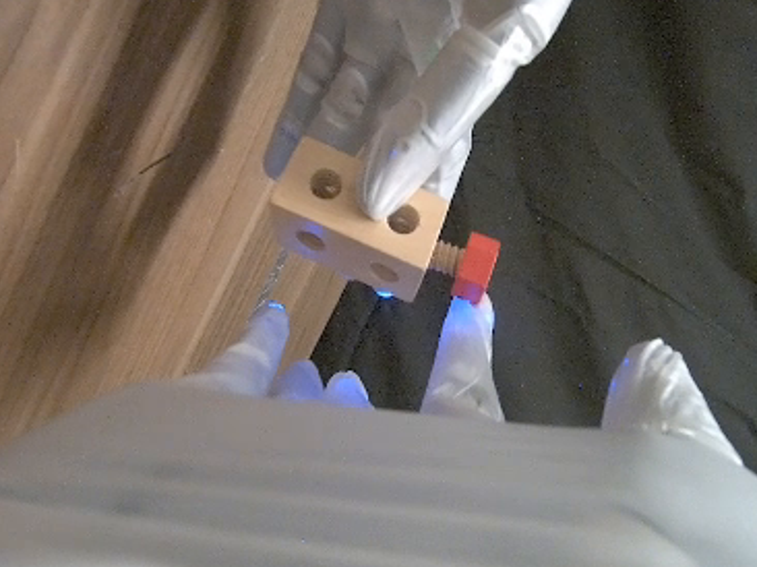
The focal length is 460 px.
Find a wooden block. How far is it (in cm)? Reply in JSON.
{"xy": [375, 251], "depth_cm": 16.8}
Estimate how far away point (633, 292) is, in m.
0.678
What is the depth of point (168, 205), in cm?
25.3
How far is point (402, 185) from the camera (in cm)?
16.3
